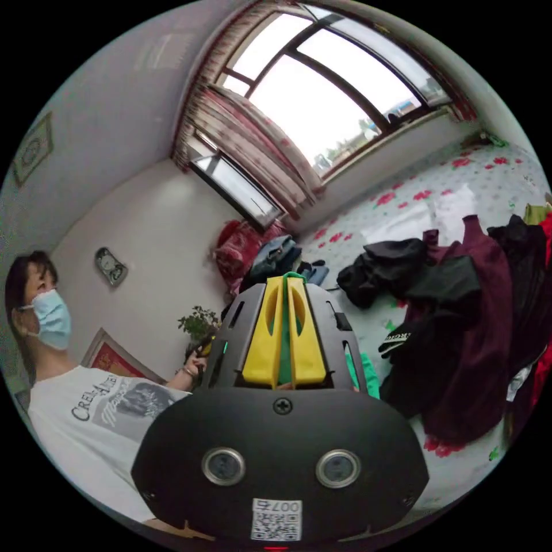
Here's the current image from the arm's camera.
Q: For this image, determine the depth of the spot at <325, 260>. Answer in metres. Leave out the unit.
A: 1.4
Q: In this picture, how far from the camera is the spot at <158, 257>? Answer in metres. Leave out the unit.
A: 2.1
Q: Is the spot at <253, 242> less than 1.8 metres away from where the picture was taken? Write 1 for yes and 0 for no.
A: 0
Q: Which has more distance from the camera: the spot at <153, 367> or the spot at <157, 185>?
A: spot at <157, 185>
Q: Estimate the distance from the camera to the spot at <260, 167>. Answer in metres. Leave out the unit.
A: 2.1
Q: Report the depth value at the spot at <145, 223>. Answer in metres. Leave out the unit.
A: 2.0
